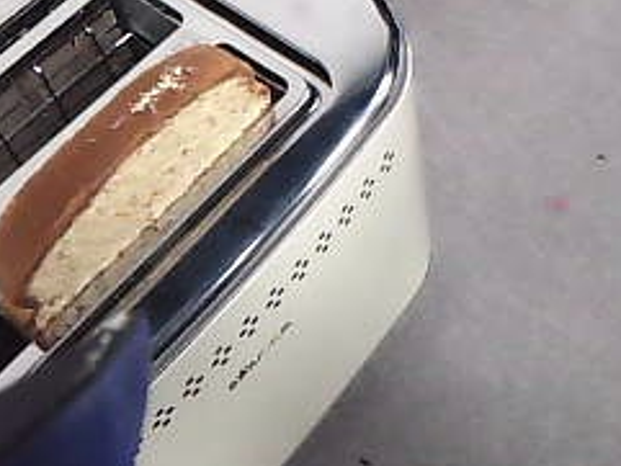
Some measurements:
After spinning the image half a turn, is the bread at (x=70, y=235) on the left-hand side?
no
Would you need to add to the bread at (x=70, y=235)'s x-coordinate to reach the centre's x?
yes
